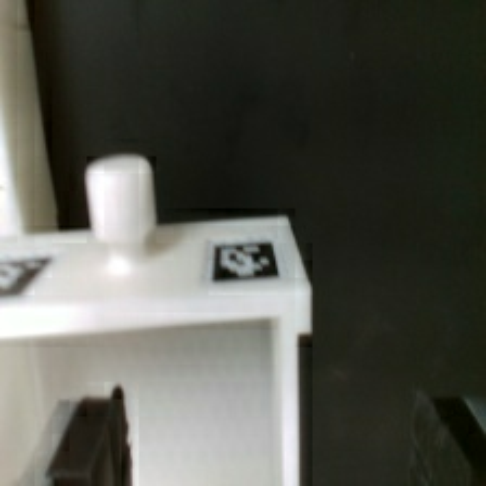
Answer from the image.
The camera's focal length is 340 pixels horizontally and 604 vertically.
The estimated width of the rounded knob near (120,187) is 1.8 cm.
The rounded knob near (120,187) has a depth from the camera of 9.8 cm.
